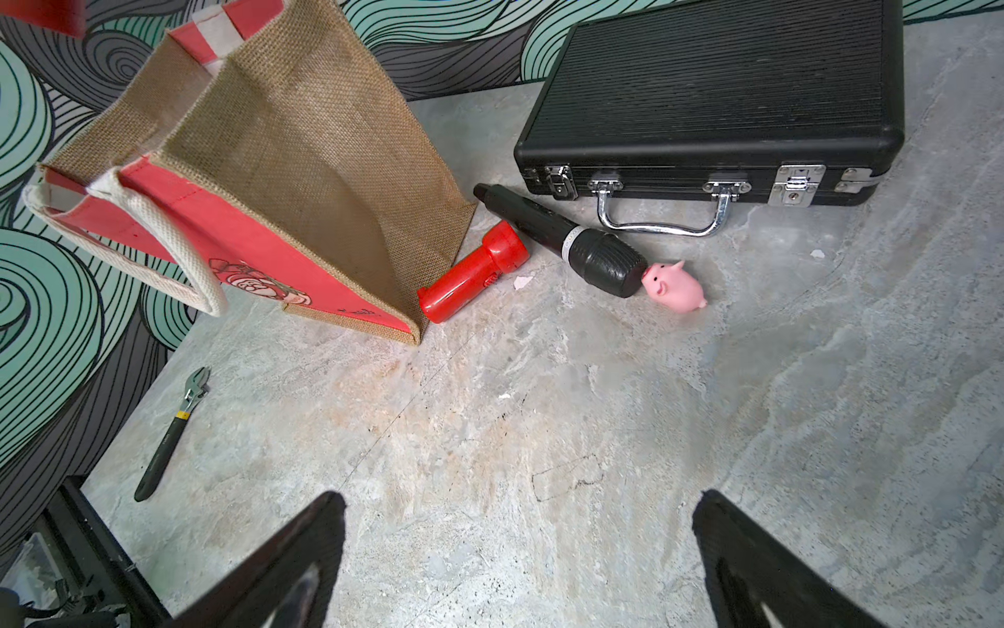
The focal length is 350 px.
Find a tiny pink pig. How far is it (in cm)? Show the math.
Position in the image: (671, 286)
Edge pixels: (656, 264), (689, 311)
Size in the image = √((689 - 656)² + (311 - 264)²) = 57 px
Physical size ≈ 4.3 cm
Depth = focal length × physical size / size in the image = 350 × 4.3 / 57 = 26.4 cm
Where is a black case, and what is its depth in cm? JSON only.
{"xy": [695, 92], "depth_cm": 31.2}
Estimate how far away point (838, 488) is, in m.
0.214
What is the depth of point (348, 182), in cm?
31.8
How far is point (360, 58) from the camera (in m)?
0.289
